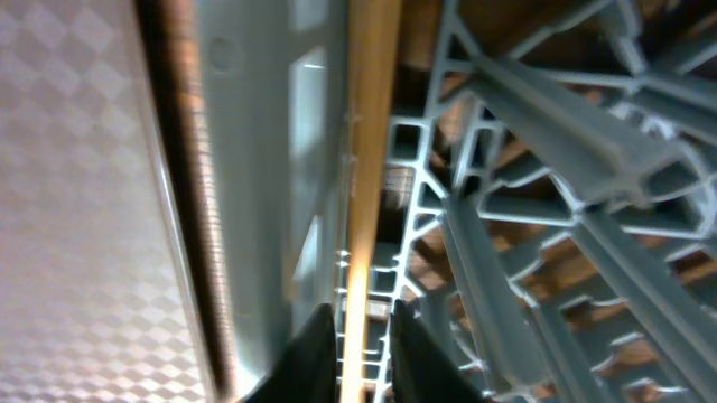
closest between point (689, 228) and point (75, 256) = point (689, 228)
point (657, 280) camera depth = 11.0 cm
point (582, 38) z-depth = 12.2 cm
